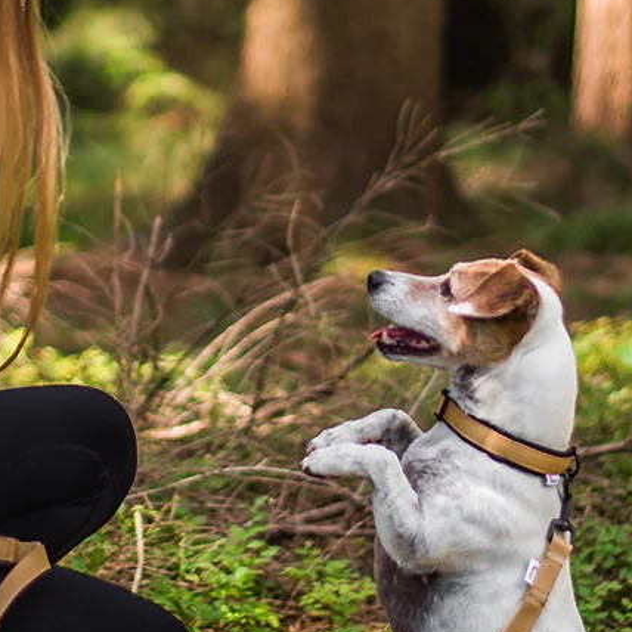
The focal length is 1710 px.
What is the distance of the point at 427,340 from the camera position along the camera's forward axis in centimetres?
295

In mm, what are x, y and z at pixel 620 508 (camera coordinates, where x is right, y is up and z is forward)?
(812, -514, 4663)

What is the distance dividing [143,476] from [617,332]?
2.73 m

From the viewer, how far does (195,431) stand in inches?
186

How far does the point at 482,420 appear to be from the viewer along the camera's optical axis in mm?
2953

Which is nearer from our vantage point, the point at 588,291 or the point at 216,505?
the point at 216,505

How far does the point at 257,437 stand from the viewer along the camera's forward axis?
4.65m

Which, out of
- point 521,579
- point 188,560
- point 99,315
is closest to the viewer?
point 521,579

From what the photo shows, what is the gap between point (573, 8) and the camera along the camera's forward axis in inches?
574

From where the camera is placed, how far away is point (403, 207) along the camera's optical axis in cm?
782

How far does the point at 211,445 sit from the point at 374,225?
132 inches

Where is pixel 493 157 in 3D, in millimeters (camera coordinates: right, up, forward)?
(1223, 1097, 11892)

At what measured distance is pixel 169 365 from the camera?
17.3ft

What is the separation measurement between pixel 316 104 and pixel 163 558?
4.00 metres

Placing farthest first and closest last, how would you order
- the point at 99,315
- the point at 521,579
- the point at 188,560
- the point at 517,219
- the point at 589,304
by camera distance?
the point at 517,219, the point at 589,304, the point at 99,315, the point at 188,560, the point at 521,579

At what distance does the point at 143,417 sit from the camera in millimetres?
4699

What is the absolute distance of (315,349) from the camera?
5402mm

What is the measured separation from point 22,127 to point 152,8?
12.2 m

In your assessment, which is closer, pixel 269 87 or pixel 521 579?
pixel 521 579

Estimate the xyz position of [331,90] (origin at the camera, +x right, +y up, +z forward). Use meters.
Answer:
(0.07, 1.02, 7.75)

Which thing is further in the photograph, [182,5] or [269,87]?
[182,5]

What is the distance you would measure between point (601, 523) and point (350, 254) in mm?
2757

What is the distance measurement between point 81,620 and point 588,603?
60.8 inches
